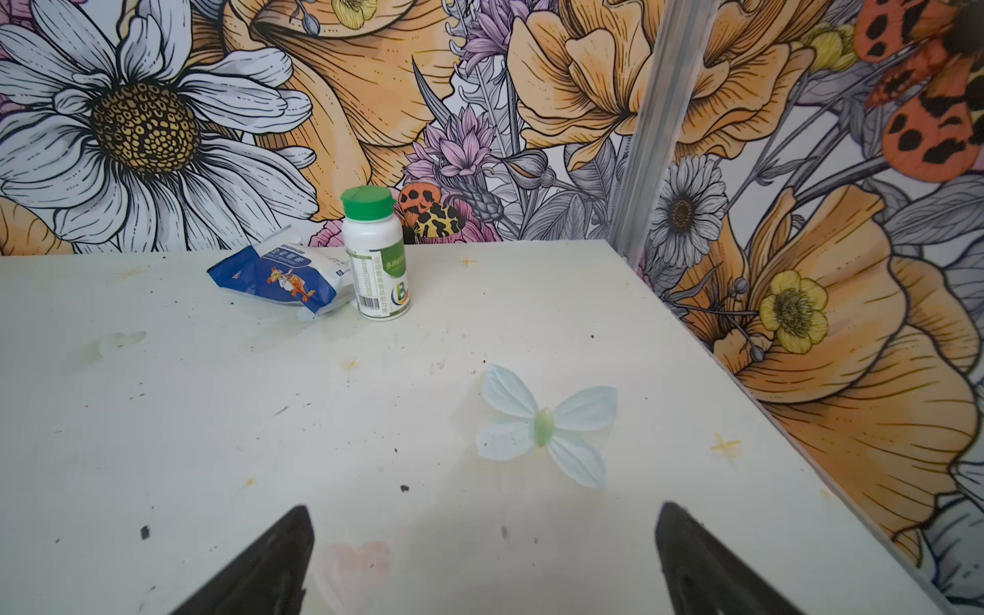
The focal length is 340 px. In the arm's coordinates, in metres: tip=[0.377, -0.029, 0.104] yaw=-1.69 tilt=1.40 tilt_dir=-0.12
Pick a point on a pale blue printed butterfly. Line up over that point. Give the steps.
Pale blue printed butterfly: at (542, 426)
Going straight down, the gripper lands: below the picture
Error right in the picture ≈ 0.041 m
Error up in the picture ≈ 0.109 m
Picture right, in the arm's axes = (cos(yaw), sin(yaw)) = (cos(-1.69), sin(-1.69)) = (-0.119, -0.993)
Picture up, in the arm's axes = (-sin(yaw), cos(yaw)) = (0.993, -0.119)
Move = error right × picture right + error up × picture up = 0.041 × (-0.119, -0.993) + 0.109 × (0.993, -0.119) = (0.103, -0.054) m
New position = tip + move = (0.377, -0.029) + (0.103, -0.054) = (0.480, -0.083) m
Length of the move = √(0.103² + (-0.054)²) = 0.116 m
Lined up already (within 0.02 m)? 0.116 ≥ 0.02, so no
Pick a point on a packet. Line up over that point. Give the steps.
Packet: at (277, 277)
Going straight down, the gripper lands: below the picture
Error right in the picture ≈ -0.194 m
Error up in the picture ≈ 0.235 m
Picture right, in the arm's axes = (cos(yaw), sin(yaw)) = (cos(-1.69), sin(-1.69)) = (-0.119, -0.993)
Picture up, in the arm's axes = (-sin(yaw), cos(yaw)) = (0.993, -0.119)
Move = error right × picture right + error up × picture up = -0.194 × (-0.119, -0.993) + 0.235 × (0.993, -0.119) = (0.256, 0.165) m
New position = tip + move = (0.377, -0.029) + (0.256, 0.165) = (0.633, 0.136) m
Length of the move = √(0.256² + 0.165²) = 0.305 m
Lined up already (within 0.02 m)? 0.305 ≥ 0.02, so no
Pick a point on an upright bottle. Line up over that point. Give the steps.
Upright bottle: at (374, 254)
Going straight down, the gripper lands: below the picture
Error right in the picture ≈ -0.094 m
Error up in the picture ≈ 0.217 m
Picture right, in the arm's axes = (cos(yaw), sin(yaw)) = (cos(-1.69), sin(-1.69)) = (-0.119, -0.993)
Picture up, in the arm's axes = (-sin(yaw), cos(yaw)) = (0.993, -0.119)
Move = error right × picture right + error up × picture up = -0.094 × (-0.119, -0.993) + 0.217 × (0.993, -0.119) = (0.227, 0.068) m
New position = tip + move = (0.377, -0.029) + (0.227, 0.068) = (0.604, 0.039) m
Length of the move = √(0.227² + 0.068²) = 0.237 m
Lined up already (within 0.02 m)? 0.237 ≥ 0.02, so no
